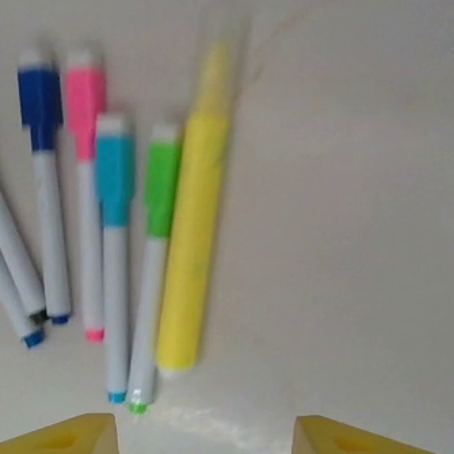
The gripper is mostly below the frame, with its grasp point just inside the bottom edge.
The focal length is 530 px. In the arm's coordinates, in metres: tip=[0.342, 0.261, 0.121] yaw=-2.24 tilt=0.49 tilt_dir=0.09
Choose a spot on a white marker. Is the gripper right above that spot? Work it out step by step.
White marker: at (114, 144)
Where the gripper would land: (305, 312)
Error right in the picture: about -0.071 m
Error up in the picture: about 0.060 m
Picture right, in the arm's axes = (cos(yaw), sin(yaw)) = (cos(-2.24), sin(-2.24)) = (-0.620, -0.784)
Picture up, in the arm's axes = (-sin(yaw), cos(yaw)) = (0.784, -0.620)
Move = error right * picture right + error up * picture up = -0.071 * (-0.620, -0.784) + 0.060 * (0.784, -0.620) = (0.091, 0.018) m
New position = tip + move = (0.342, 0.261) + (0.091, 0.018) = (0.433, 0.279) m
Distance to move = sqrt(0.091^2 + 0.018^2) = 0.093 m
Lined up (within 0.02 m)? 0.093 >= 0.02, so no
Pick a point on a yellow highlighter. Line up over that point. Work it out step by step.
Yellow highlighter: at (208, 128)
Where the gripper would land: (305, 312)
Error right in the picture: about -0.033 m
Error up in the picture: about 0.064 m
Picture right, in the arm's axes = (cos(yaw), sin(yaw)) = (cos(-2.24), sin(-2.24)) = (-0.620, -0.784)
Picture up, in the arm's axes = (-sin(yaw), cos(yaw)) = (0.784, -0.620)
Move = error right * picture right + error up * picture up = -0.033 * (-0.620, -0.784) + 0.064 * (0.784, -0.620) = (0.071, -0.014) m
New position = tip + move = (0.342, 0.261) + (0.071, -0.014) = (0.413, 0.247) m
Distance to move = sqrt(0.071^2 + (-0.014)^2) = 0.072 m
Lined up to begin with (within 0.02 m)? 0.072 >= 0.02, so no
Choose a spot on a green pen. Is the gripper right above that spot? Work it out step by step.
Green pen: at (163, 157)
Where the gripper would land: (305, 312)
Error right in the picture: about -0.051 m
Error up in the picture: about 0.054 m
Picture right, in the arm's axes = (cos(yaw), sin(yaw)) = (cos(-2.24), sin(-2.24)) = (-0.620, -0.784)
Picture up, in the arm's axes = (-sin(yaw), cos(yaw)) = (0.784, -0.620)
Move = error right * picture right + error up * picture up = -0.051 * (-0.620, -0.784) + 0.054 * (0.784, -0.620) = (0.074, 0.007) m
New position = tip + move = (0.342, 0.261) + (0.074, 0.007) = (0.416, 0.268) m
Distance to move = sqrt(0.074^2 + 0.007^2) = 0.074 m
Lined up (within 0.02 m)? 0.074 >= 0.02, so no
